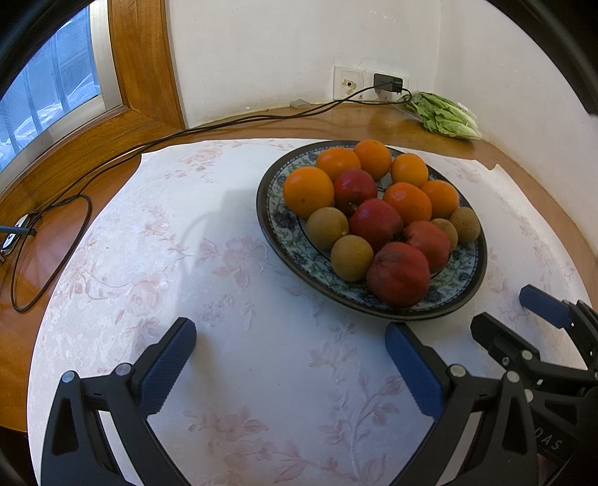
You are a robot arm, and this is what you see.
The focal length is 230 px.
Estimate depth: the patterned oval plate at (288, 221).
About 0.149m.

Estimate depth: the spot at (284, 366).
About 0.101m.

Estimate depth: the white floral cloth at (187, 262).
About 0.141m.

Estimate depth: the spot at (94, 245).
About 0.154m.

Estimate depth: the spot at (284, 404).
About 0.090m.

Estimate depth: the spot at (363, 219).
About 0.122m.

